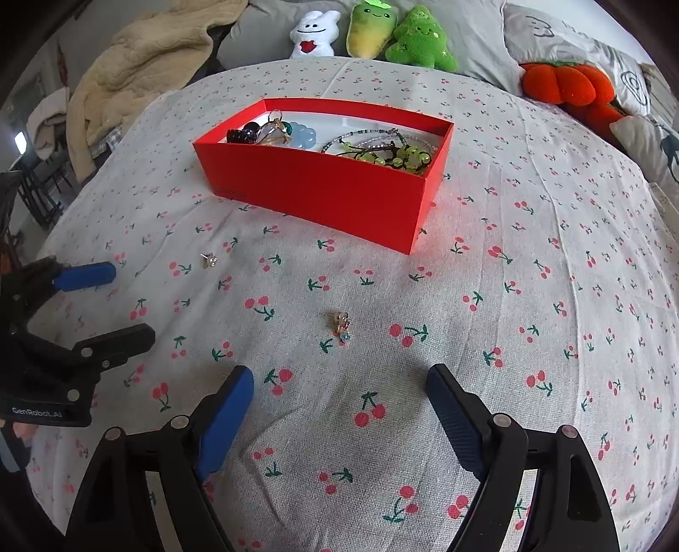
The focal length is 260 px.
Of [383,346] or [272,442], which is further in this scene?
[383,346]

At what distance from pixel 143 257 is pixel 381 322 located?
182mm

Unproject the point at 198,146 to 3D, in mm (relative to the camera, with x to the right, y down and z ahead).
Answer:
(-109, -116, 153)

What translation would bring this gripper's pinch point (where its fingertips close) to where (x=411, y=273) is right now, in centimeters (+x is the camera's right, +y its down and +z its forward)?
(3.8, -5.1, 1.3)

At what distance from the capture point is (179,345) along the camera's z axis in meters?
0.126

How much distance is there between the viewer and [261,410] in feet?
0.348

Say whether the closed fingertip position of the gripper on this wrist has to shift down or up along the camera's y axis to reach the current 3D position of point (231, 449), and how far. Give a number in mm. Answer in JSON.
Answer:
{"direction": "down", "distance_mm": 30}

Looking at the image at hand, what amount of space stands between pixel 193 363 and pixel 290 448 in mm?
68

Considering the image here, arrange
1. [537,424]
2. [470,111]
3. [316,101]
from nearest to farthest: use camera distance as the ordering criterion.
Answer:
[537,424] → [316,101] → [470,111]

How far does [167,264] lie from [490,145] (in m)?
0.345

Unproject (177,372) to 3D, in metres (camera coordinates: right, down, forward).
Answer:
(-0.088, 0.039, 0.116)

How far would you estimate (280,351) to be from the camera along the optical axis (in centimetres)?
12.3

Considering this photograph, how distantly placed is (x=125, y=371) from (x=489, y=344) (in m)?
0.206

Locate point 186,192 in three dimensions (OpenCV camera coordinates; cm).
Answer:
(-14.2, -9.8, 19.6)

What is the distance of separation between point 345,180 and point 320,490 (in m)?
0.147

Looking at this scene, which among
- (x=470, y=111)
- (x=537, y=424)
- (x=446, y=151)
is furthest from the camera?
(x=470, y=111)

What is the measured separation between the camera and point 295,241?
0.159m

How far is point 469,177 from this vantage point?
19.0 cm

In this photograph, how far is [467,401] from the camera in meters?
0.079

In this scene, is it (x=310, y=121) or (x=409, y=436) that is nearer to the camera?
(x=409, y=436)

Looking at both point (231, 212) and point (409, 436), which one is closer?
point (409, 436)

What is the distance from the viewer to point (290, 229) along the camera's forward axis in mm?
166

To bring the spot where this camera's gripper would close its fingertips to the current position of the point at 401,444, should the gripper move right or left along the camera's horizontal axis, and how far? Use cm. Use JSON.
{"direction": "right", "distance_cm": 2.4}

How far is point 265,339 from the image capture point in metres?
0.127

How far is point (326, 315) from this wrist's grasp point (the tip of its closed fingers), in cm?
2.9

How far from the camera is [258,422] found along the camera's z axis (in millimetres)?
103
